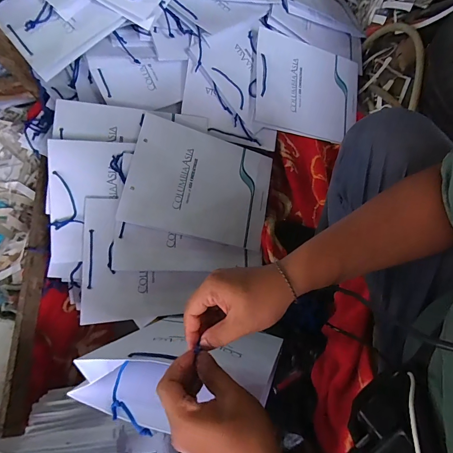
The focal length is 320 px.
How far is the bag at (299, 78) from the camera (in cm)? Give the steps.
Endpoints: (261, 26), (339, 143)
Actual span ≈ 40.0 cm
Span in the image = √((339 - 261)² + (143 - 26)²) = 141 px
Depth = focal length × actual span / span in the image = 320 × 40.0 / 141 = 90.8 cm
